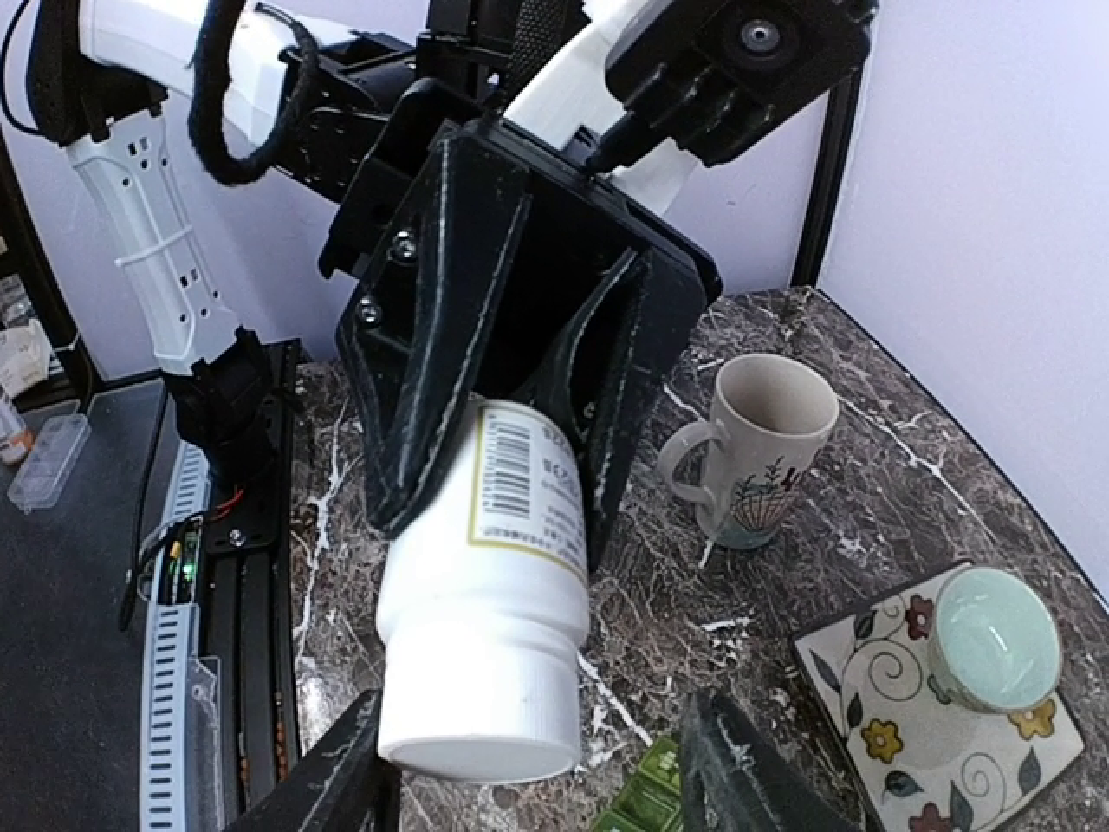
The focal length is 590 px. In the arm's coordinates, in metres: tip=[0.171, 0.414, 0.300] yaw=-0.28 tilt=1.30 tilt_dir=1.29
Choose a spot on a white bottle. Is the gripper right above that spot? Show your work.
White bottle: pixel (482, 605)
Going straight down, the gripper lands at: (540, 718)
Gap right in the image: about -0.008 m
Gap up in the image: about 0.005 m
Image right, in the arm's axes = (cos(yaw), sin(yaw)) = (cos(-0.28), sin(-0.28)) = (0.961, -0.276)
Image up, in the arm's axes = (-sin(yaw), cos(yaw)) = (0.276, 0.961)
Move = gap right * image right + gap up * image up = -0.008 * (0.961, -0.276) + 0.005 * (0.276, 0.961) = (-0.006, 0.007) m
New position = tip + move = (0.171, 0.414) + (-0.006, 0.007) = (0.165, 0.421) m
Length of the move = sqrt((-0.006)^2 + 0.007^2) = 0.009 m
Lined up (within 0.02 m)? 0.009 < 0.02, so yes
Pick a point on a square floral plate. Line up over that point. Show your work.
Square floral plate: pixel (941, 767)
Going straight down, the gripper lands at: (540, 718)
Gap right in the image: about 0.284 m
Gap up in the image: about 0.029 m (measured parallel to the ground, though from here the point appears below the landing spot)
Image right, in the arm's axes = (cos(yaw), sin(yaw)) = (cos(-0.28), sin(-0.28)) = (0.961, -0.276)
Image up, in the arm's axes = (-sin(yaw), cos(yaw)) = (0.276, 0.961)
Move = gap right * image right + gap up * image up = 0.284 * (0.961, -0.276) + 0.029 * (0.276, 0.961) = (0.281, -0.051) m
New position = tip + move = (0.171, 0.414) + (0.281, -0.051) = (0.452, 0.363) m
Length of the move = sqrt(0.281^2 + (-0.051)^2) = 0.286 m
Lined up before the move (within 0.02 m)? 0.286 >= 0.02, so no
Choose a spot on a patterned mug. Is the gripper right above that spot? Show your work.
Patterned mug: pixel (775, 411)
Going straight down, the gripper lands at: (540, 718)
Gap right in the image: about 0.182 m
Gap up in the image: about 0.291 m
Image right, in the arm's axes = (cos(yaw), sin(yaw)) = (cos(-0.28), sin(-0.28)) = (0.961, -0.276)
Image up, in the arm's axes = (-sin(yaw), cos(yaw)) = (0.276, 0.961)
Move = gap right * image right + gap up * image up = 0.182 * (0.961, -0.276) + 0.291 * (0.276, 0.961) = (0.255, 0.229) m
New position = tip + move = (0.171, 0.414) + (0.255, 0.229) = (0.426, 0.643) m
Length of the move = sqrt(0.255^2 + 0.229^2) = 0.343 m
Lined up (within 0.02 m)? 0.343 >= 0.02, so no
